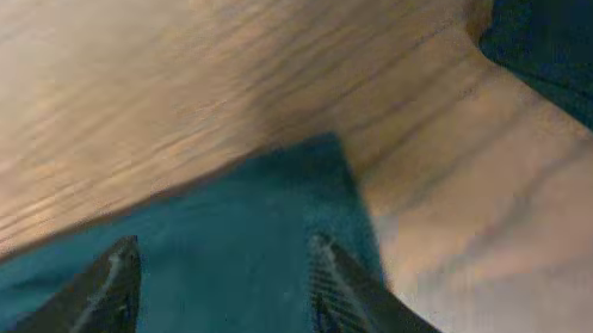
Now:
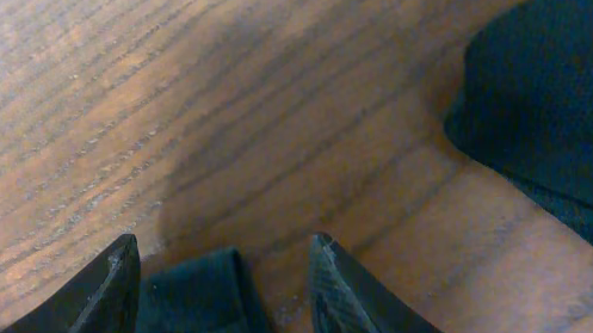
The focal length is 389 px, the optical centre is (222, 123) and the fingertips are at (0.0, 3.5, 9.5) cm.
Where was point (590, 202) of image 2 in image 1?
[573, 85]
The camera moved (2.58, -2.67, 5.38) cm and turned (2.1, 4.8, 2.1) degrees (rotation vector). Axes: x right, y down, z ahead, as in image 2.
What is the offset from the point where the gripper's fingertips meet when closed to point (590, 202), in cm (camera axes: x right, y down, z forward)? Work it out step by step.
Match in image 1: (573, 85)
Lens distortion: small
With the camera's turn undone = (573, 85) rotated by (-2.1, -4.8, -2.1) degrees = (516, 90)
Disparity in y = 90 - 202 = -112 px
Pixels from centre = 90 - 123 = -33 px
Depth = (focal length · move down - pixels from centre · move ahead) / disparity = (389 · (-2.67) - (-33) · 5.38) / (-112) = (-1038.63 - (-177.54)) / (-112) = -861.09 / (-112) = 7.7 cm
Right of the camera = (x - centre x) · depth / focal length = (590 - 222) · 7.7 / 389 = 7.3 cm
Down from the camera = (y - centre y) · depth / focal length = (202 - 123) · 7.7 / 389 = 1.6 cm
From the fingertips = (right, down, depth) - fingertips = (7.3, 1.6, 7.7) - (0.0, 3.5, 9.5) = (7.3, -1.9, -1.8) cm
Between the fingers? no
